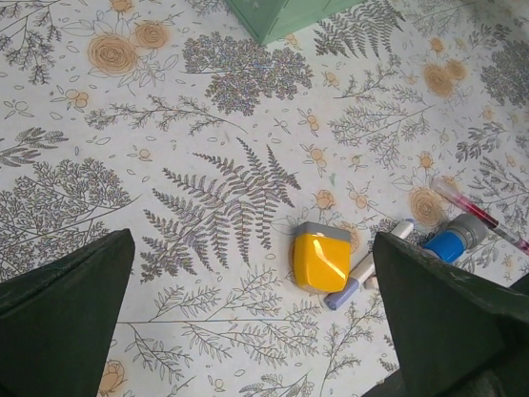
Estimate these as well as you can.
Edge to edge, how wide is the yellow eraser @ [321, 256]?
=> 0.045m.
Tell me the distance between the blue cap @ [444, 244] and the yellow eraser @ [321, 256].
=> 0.129m.
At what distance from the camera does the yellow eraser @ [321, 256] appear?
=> 0.323m.
